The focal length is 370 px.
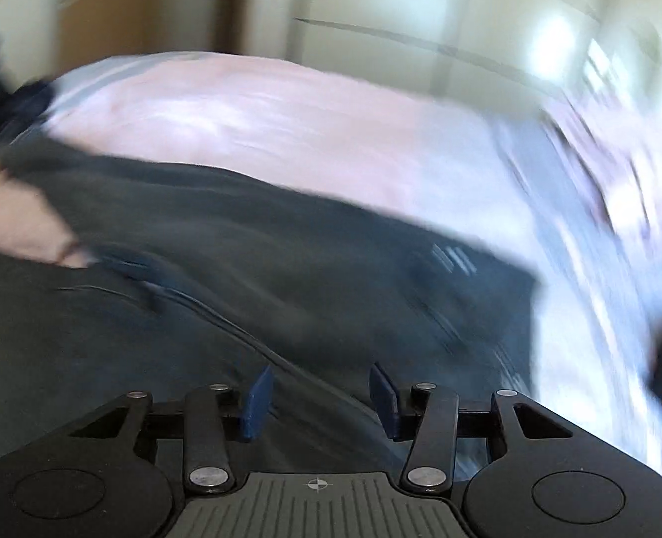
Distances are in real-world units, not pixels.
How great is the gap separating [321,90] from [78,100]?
2.010 ft

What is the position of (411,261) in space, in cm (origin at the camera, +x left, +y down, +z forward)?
(-7.2, -0.7, 31.8)

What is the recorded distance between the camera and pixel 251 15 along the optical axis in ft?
5.551

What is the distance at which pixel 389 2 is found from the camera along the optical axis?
156.3 centimetres

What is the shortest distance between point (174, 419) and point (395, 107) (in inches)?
37.74

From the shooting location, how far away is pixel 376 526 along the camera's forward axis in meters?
0.045

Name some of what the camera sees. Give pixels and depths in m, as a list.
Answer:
- pink-sheeted bed [268, 111]: 0.689 m
- dark grey garment [218, 245]: 0.266 m

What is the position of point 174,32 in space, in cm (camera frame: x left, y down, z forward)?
(129.7, -202.3, 240.1)

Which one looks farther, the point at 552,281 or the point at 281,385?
the point at 552,281

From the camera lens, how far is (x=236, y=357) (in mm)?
201

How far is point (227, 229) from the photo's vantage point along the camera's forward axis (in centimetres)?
29.8

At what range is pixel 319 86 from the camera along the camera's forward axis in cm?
92.0

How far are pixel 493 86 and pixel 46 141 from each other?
2.055 m

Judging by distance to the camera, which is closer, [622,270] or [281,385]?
[281,385]

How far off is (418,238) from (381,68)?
1829mm

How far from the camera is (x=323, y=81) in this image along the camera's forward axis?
97.7 centimetres

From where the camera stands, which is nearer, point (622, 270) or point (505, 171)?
point (622, 270)

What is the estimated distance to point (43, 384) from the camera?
151mm
